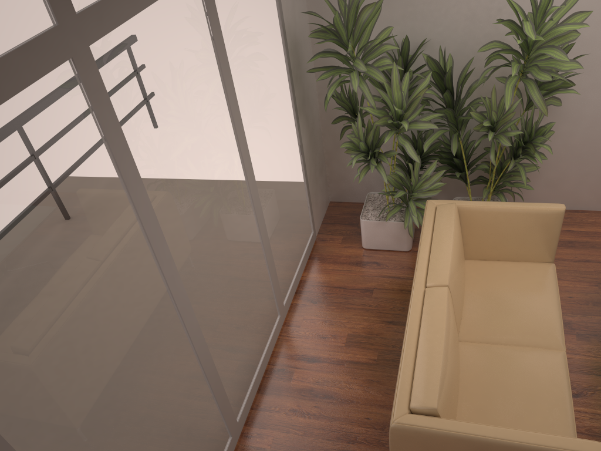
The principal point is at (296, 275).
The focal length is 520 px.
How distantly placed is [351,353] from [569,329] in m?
1.50

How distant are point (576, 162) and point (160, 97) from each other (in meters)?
3.48

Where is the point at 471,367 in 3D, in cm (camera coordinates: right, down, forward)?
(99, 52, 293)

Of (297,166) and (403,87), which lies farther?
(297,166)

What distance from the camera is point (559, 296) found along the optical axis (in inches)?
127

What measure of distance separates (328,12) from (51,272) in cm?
319

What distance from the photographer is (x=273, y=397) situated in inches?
137

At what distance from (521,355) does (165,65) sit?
238cm

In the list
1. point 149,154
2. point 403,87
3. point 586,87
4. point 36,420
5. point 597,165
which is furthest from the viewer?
point 597,165

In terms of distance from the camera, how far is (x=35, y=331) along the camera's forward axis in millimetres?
1604

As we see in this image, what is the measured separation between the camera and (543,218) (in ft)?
10.9

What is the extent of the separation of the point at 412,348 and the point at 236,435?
1297 millimetres

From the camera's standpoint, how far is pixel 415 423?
7.51 ft

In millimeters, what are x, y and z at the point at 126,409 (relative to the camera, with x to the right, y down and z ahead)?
(-688, 540, 2093)

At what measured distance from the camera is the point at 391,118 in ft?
11.4

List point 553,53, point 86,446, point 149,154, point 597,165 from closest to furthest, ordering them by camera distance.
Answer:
point 86,446
point 149,154
point 553,53
point 597,165

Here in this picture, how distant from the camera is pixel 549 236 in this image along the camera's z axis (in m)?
3.37

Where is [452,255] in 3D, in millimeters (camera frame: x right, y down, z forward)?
(907, -121, 3022)

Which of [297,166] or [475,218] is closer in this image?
[475,218]

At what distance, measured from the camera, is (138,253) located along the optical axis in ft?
6.86

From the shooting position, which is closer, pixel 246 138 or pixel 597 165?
pixel 246 138

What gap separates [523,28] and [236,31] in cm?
160

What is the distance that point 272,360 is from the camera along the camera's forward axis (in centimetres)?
371
